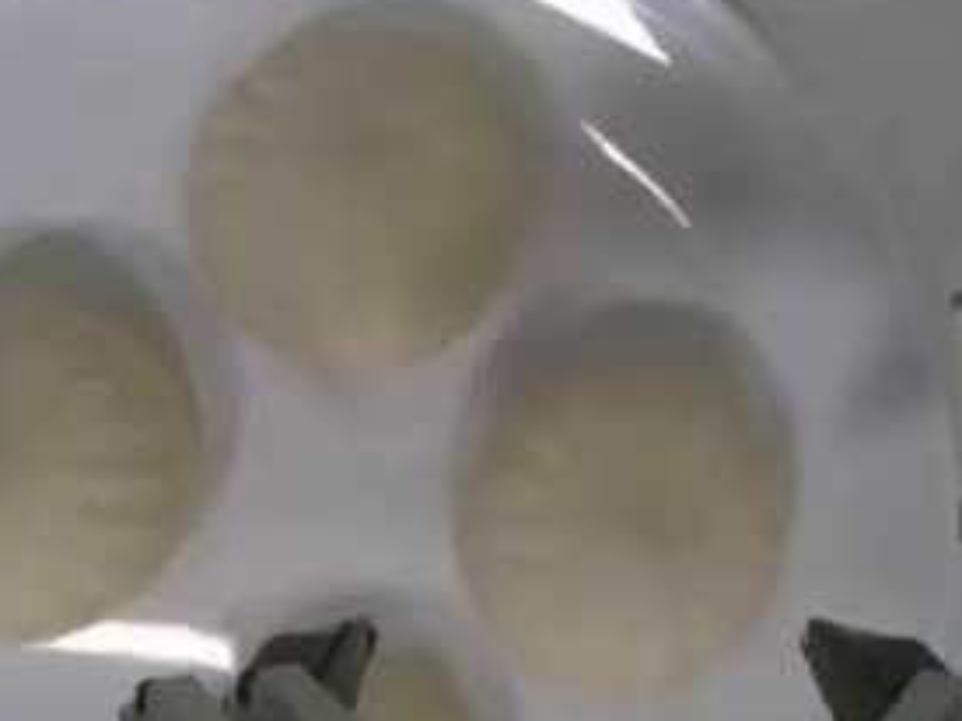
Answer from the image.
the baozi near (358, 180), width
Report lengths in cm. 8.7
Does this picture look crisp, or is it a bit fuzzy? It is fairly blurry, with soft edges and little fine detail.
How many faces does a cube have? Six faces
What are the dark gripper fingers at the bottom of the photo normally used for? They are used for grasping and holding objects.
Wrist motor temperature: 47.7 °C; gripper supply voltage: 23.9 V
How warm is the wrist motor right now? 47.7 °C
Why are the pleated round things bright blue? They aren't blue; they are a pale beige or cream colour.
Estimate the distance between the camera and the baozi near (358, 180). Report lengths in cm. 28.3
